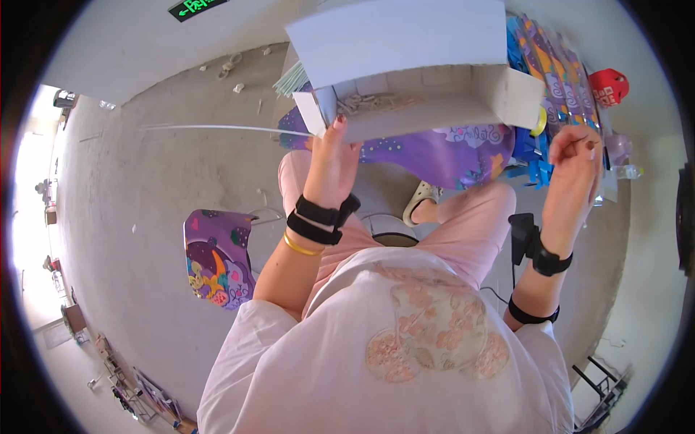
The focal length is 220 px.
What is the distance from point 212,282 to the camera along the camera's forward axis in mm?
639

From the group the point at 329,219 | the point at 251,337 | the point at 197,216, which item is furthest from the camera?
the point at 197,216

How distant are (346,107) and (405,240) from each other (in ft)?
1.354

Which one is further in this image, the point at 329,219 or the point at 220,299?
the point at 220,299

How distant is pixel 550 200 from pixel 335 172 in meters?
0.266

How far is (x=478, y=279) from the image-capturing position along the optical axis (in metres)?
0.474

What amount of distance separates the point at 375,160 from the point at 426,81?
306 mm

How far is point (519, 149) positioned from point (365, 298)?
63.1cm

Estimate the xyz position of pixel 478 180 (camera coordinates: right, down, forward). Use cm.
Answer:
(34.8, -10.9, 55.0)

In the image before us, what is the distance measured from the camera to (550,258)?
0.186 m

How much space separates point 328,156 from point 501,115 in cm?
21.6

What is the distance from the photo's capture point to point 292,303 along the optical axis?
0.301m

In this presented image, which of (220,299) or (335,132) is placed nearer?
(335,132)

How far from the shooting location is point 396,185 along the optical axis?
1.031 m

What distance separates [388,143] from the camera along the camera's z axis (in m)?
0.554

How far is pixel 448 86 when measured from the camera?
257mm

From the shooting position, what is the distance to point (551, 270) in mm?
188

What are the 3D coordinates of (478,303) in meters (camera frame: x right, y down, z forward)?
(0.129, 0.088, 0.195)

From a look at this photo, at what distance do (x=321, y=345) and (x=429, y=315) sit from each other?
0.345 ft

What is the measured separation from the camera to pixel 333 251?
483 millimetres

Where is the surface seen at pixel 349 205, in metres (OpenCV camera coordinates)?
(-0.008, -0.021, 0.338)

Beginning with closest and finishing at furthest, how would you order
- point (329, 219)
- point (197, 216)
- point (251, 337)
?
point (251, 337) → point (329, 219) → point (197, 216)
